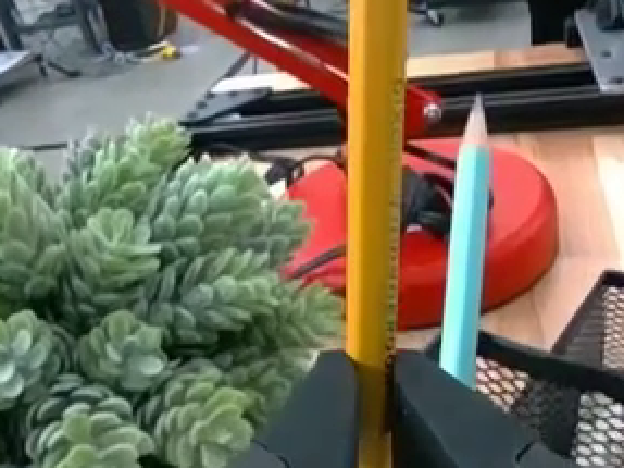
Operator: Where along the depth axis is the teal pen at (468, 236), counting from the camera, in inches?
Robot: 5 in
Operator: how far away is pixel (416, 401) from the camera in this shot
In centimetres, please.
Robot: 8 cm
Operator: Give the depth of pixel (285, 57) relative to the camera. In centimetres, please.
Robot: 34 cm
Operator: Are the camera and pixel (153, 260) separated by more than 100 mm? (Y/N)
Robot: Y
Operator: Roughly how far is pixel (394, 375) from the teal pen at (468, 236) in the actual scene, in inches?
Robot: 2 in
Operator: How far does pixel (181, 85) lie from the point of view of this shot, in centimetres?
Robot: 326 cm
